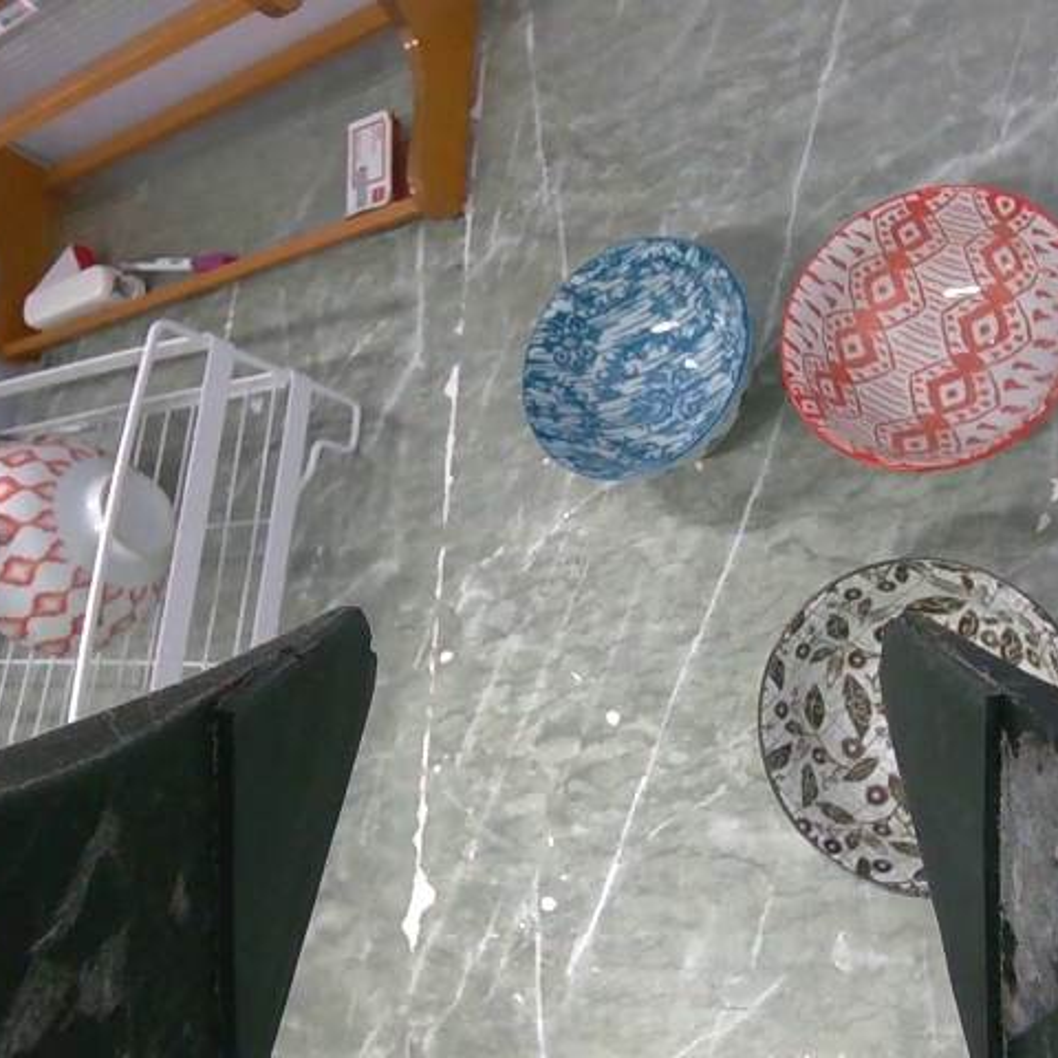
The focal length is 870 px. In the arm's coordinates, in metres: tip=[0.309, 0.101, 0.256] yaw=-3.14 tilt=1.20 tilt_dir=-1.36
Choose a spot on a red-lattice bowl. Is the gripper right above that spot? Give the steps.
Red-lattice bowl: pixel (937, 320)
Spot straight below the gripper: (930, 702)
Gap right in the picture ≈ 0.018 m
Gap up in the picture ≈ 0.164 m
Picture right, in the arm's axes = (cos(yaw), sin(yaw)) = (cos(-3.14), sin(-3.14)) = (-1.000, -0.002)
Picture up, in the arm's axes = (-sin(yaw), cos(yaw)) = (0.002, -1.000)
Move = gap right × picture right + gap up × picture up = 0.018 × (-1.000, -0.002) + 0.164 × (0.002, -1.000) = (-0.018, -0.164) m
Target = tip + move = (0.309, 0.101) + (-0.018, -0.164) = (0.291, -0.063) m
Distance to move = √((-0.018)² + (-0.164)²) = 0.165 m
Lined up (within 0.02 m)? 0.165 ≥ 0.02, so no
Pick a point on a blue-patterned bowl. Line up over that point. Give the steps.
Blue-patterned bowl: pixel (638, 364)
Spot straight below the gripper: (930, 702)
Gap right in the picture ≈ -0.132 m
Gap up in the picture ≈ 0.174 m
Picture right, in the arm's axes = (cos(yaw), sin(yaw)) = (cos(-3.14), sin(-3.14)) = (-1.000, -0.002)
Picture up, in the arm's axes = (-sin(yaw), cos(yaw)) = (0.002, -1.000)
Move = gap right × picture right + gap up × picture up = -0.132 × (-1.000, -0.002) + 0.174 × (0.002, -1.000) = (0.132, -0.174) m
Target = tip + move = (0.309, 0.101) + (0.132, -0.174) = (0.441, -0.073) m
Distance to move = √(0.132² + (-0.174)²) = 0.218 m
Lined up before the move (within 0.02 m)? 0.218 ≥ 0.02, so no
